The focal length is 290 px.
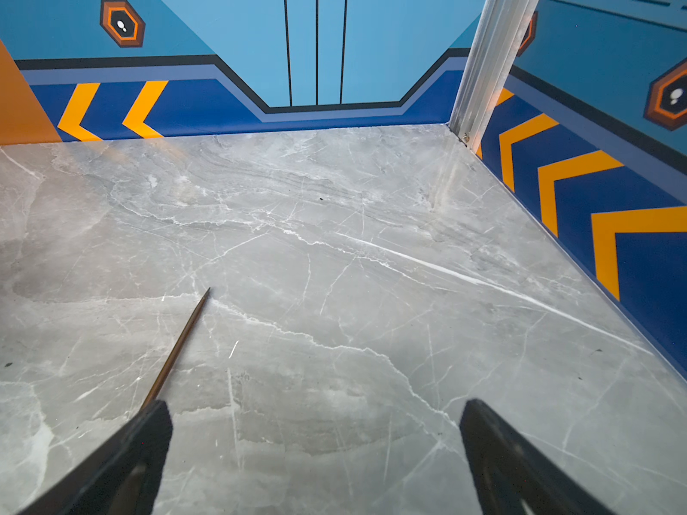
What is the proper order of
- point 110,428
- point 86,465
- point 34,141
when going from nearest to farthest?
point 86,465 < point 110,428 < point 34,141

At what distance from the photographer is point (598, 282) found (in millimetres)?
314

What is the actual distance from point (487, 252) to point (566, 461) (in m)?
0.143

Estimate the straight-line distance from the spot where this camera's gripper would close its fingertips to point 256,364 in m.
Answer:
0.100

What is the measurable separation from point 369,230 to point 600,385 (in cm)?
18.3

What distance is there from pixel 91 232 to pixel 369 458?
0.284 metres

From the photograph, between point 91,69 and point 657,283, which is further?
point 91,69

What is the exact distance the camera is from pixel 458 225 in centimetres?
28.3

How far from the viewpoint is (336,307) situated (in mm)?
214

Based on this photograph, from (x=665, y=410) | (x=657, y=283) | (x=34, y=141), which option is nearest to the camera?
(x=665, y=410)

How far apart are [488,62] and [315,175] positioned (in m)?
0.291

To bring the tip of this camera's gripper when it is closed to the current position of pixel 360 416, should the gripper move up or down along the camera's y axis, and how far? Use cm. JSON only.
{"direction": "down", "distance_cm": 3.6}

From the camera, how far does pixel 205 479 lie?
0.143 metres

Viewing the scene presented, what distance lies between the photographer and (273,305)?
0.211 m

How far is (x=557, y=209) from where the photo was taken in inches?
13.71

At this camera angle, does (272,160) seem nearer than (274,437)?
No

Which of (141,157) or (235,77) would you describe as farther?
(235,77)

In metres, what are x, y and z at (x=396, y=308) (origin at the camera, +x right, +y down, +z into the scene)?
(0.038, 0.035, 0.216)

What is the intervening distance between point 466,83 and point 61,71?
1.761ft

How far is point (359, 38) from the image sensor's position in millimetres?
372

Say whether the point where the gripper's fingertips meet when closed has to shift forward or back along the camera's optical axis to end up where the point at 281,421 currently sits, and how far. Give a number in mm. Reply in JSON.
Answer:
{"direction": "forward", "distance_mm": 68}

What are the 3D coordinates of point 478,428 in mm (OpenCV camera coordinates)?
(39, 46, 88)

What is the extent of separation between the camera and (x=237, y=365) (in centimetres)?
18.0

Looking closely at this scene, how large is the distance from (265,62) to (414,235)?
11.49 inches

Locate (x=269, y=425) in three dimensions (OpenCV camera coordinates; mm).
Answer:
(-42, 88, 161)

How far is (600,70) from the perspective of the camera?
28.9 centimetres

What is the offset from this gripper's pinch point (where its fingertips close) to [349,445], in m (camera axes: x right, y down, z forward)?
(0.011, 0.047, 0.064)
